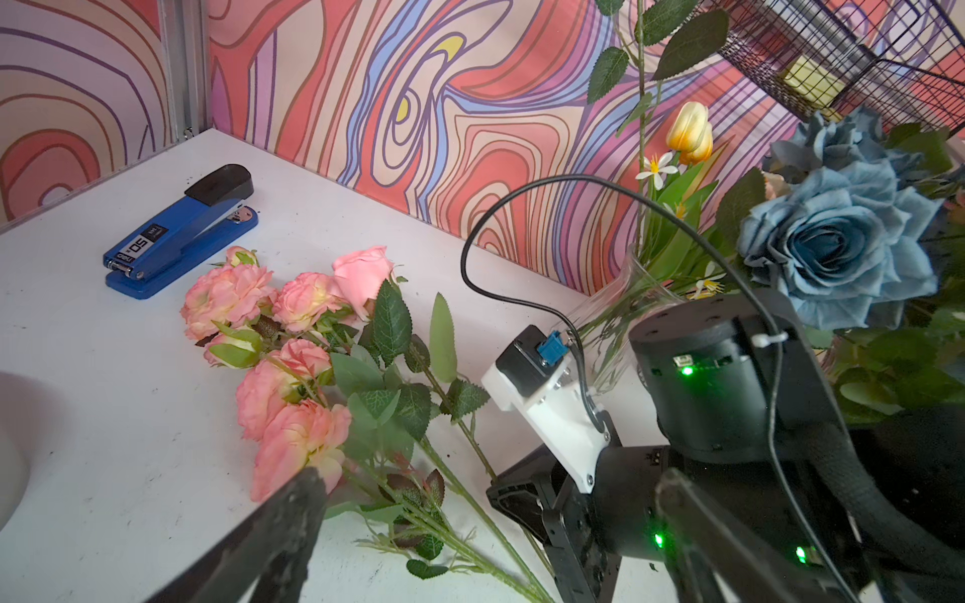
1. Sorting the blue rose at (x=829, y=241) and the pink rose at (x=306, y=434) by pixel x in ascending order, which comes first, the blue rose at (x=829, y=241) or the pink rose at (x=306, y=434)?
the pink rose
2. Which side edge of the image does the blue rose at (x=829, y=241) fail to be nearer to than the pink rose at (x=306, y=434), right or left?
left
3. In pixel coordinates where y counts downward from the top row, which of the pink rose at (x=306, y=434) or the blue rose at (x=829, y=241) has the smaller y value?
the blue rose
